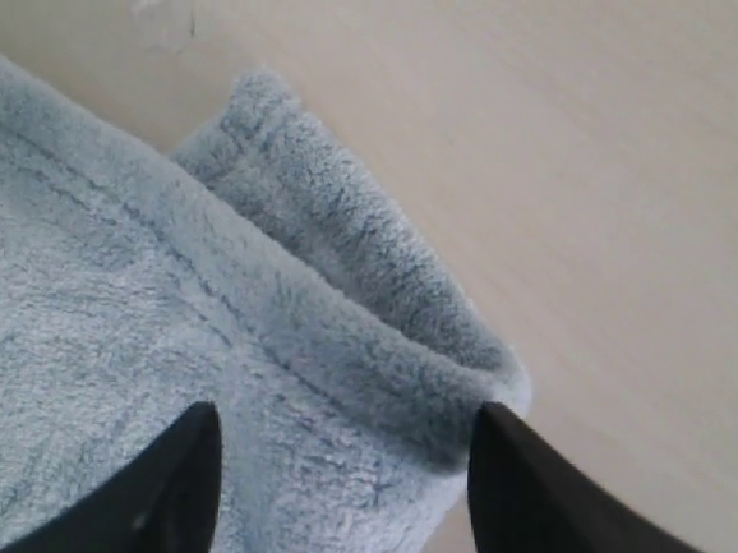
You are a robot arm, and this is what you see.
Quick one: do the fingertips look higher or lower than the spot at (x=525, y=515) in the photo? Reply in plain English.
In the photo, the fingertips appear higher than the spot at (x=525, y=515).
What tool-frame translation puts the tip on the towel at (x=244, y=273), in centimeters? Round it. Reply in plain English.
3 cm left, 2 cm up and 5 cm forward in the hand's frame.
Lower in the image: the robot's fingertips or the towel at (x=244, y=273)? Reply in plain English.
In the image, the robot's fingertips appear lower than the towel at (x=244, y=273).
